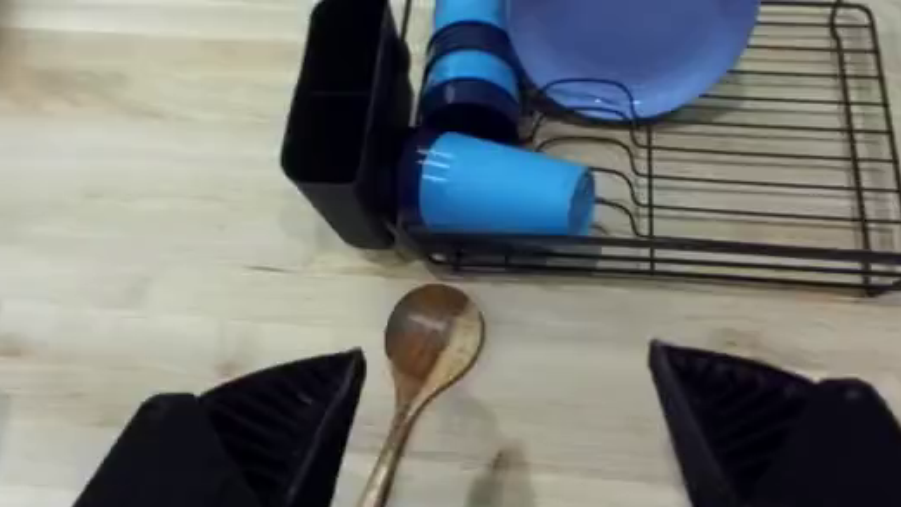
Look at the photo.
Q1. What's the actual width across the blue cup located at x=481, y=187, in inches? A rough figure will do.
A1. 2in

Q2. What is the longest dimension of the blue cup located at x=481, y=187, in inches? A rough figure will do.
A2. close to 5in

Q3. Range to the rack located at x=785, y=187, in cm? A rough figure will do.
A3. About 51cm.

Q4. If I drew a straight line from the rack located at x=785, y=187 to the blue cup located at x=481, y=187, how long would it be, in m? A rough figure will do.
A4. ~0.26m

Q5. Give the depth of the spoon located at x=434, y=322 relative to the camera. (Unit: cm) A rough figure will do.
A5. 46cm from the camera.

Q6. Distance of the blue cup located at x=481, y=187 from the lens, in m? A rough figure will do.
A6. Depth: 0.41m.

